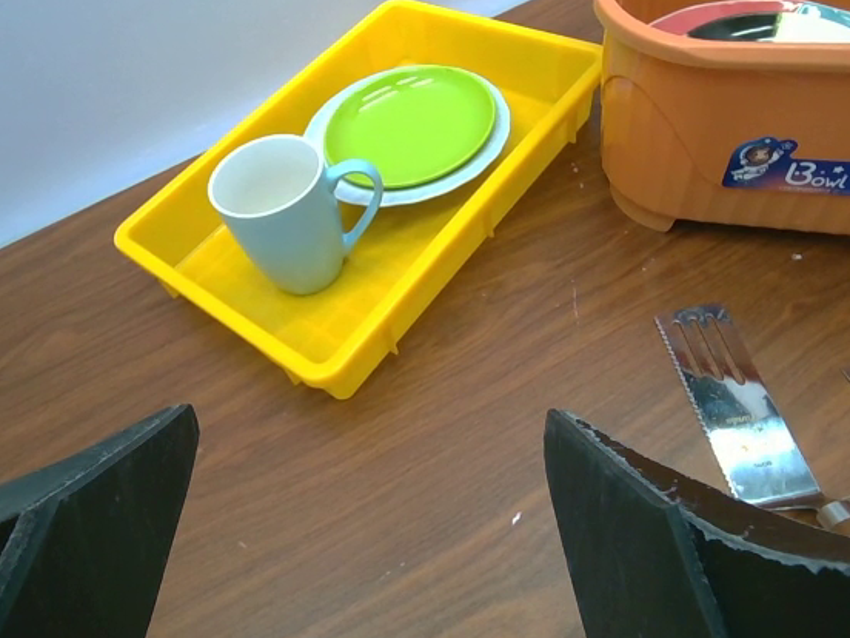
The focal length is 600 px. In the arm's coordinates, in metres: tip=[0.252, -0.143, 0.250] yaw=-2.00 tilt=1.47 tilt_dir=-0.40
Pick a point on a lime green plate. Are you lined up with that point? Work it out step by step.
Lime green plate: at (416, 122)
Going straight down, the gripper lands at: (467, 608)
Offset right in the picture ≈ -0.014 m
Offset up in the picture ≈ 0.376 m
Picture right, in the arm's axes = (cos(yaw), sin(yaw)) = (cos(-2.00), sin(-2.00)) = (-0.416, -0.909)
Picture up, in the arm's axes = (-sin(yaw), cos(yaw)) = (0.909, -0.416)
Move = offset right × picture right + offset up × picture up = -0.014 × (-0.416, -0.909) + 0.376 × (0.909, -0.416) = (0.348, -0.144) m
New position = tip + move = (0.252, -0.143) + (0.348, -0.144) = (0.600, -0.287) m
Length of the move = √(0.348² + (-0.144)²) = 0.377 m
Lined up (within 0.02 m)? 0.377 ≥ 0.02, so no
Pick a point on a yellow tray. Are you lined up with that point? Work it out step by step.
Yellow tray: at (327, 338)
Going straight down, the gripper lands at: (467, 608)
Offset right in the picture ≈ -0.093 m
Offset up in the picture ≈ 0.191 m
Picture right, in the arm's axes = (cos(yaw), sin(yaw)) = (cos(-2.00), sin(-2.00)) = (-0.416, -0.909)
Picture up, in the arm's axes = (-sin(yaw), cos(yaw)) = (0.909, -0.416)
Move = offset right × picture right + offset up × picture up = -0.093 × (-0.416, -0.909) + 0.191 × (0.909, -0.416) = (0.212, 0.005) m
New position = tip + move = (0.252, -0.143) + (0.212, 0.005) = (0.464, -0.138) m
Length of the move = √(0.212² + 0.005²) = 0.212 m
Lined up (within 0.02 m)? 0.212 ≥ 0.02, so no
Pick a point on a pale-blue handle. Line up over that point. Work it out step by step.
Pale-blue handle: at (345, 168)
Going straight down, the gripper lands at: (467, 608)
Offset right in the picture ≈ -0.056 m
Offset up in the picture ≈ 0.261 m
Picture right, in the arm's axes = (cos(yaw), sin(yaw)) = (cos(-2.00), sin(-2.00)) = (-0.416, -0.909)
Picture up, in the arm's axes = (-sin(yaw), cos(yaw)) = (0.909, -0.416)
Move = offset right × picture right + offset up × picture up = -0.056 × (-0.416, -0.909) + 0.261 × (0.909, -0.416) = (0.261, -0.058) m
New position = tip + move = (0.252, -0.143) + (0.261, -0.058) = (0.513, -0.201) m
Length of the move = √(0.261² + (-0.058)²) = 0.267 m
Already lined up (within 0.02 m)? 0.267 ≥ 0.02, so no
